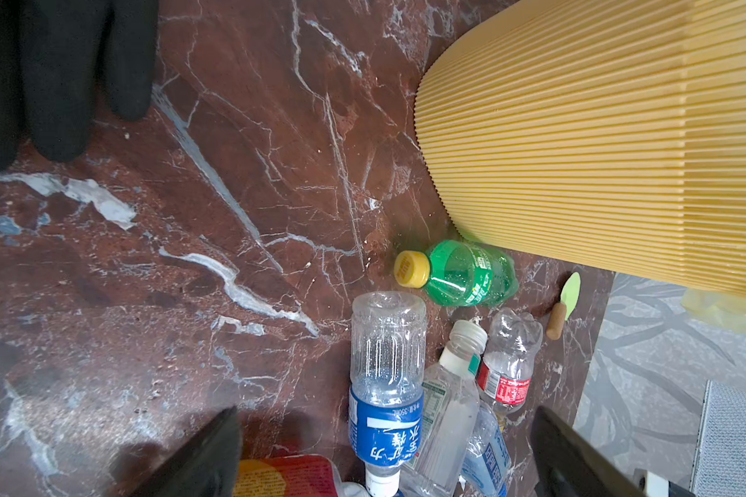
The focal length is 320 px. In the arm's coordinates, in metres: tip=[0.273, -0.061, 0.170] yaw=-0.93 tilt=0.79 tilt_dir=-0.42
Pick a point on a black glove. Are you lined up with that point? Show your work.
Black glove: pixel (33, 62)
Where the gripper would land if it went straight down: (223, 304)
Offset right in the picture ≈ -0.076 m
Offset up in the picture ≈ 0.120 m
Picture right, in the arm's axes = (cos(yaw), sin(yaw)) = (cos(-0.93), sin(-0.93)) = (0.598, -0.802)
Picture up, in the arm's axes = (-sin(yaw), cos(yaw)) = (0.802, 0.598)
Move = offset right * picture right + offset up * picture up = -0.076 * (0.598, -0.802) + 0.120 * (0.802, 0.598) = (0.051, 0.133) m
Goal = tip + move = (0.273, -0.061) + (0.051, 0.133) = (0.324, 0.072) m
Length of the move = sqrt(0.051^2 + 0.133^2) = 0.142 m
Lined up (within 0.02 m)? 0.142 >= 0.02, so no
